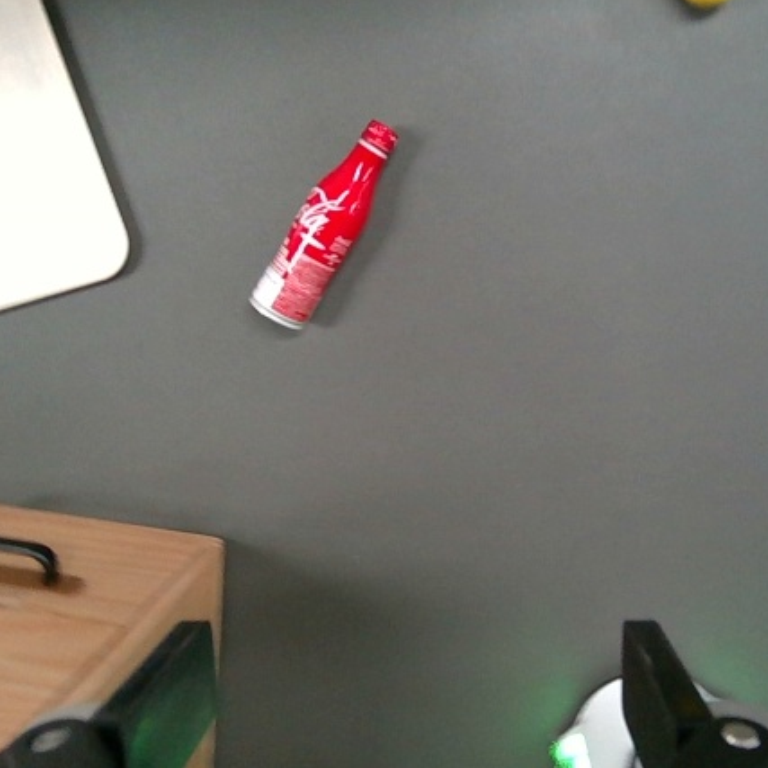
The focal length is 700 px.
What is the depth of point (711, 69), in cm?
58.5
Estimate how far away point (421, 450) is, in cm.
66.9
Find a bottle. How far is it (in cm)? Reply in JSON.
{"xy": [328, 225], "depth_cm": 57.1}
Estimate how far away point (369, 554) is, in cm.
69.5
